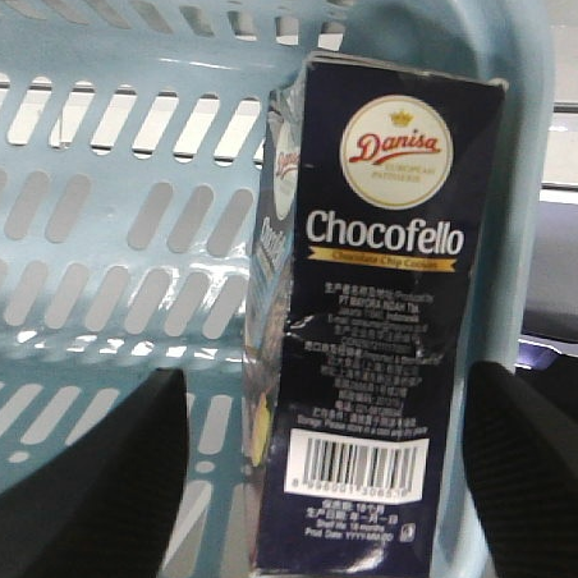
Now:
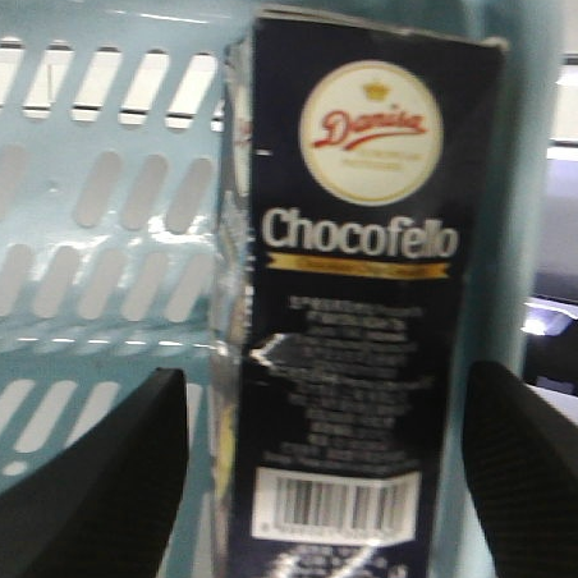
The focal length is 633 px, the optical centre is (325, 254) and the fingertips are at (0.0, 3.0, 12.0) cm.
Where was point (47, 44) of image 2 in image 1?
[115, 88]
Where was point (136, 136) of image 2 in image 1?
[187, 169]
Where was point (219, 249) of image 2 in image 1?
[254, 270]
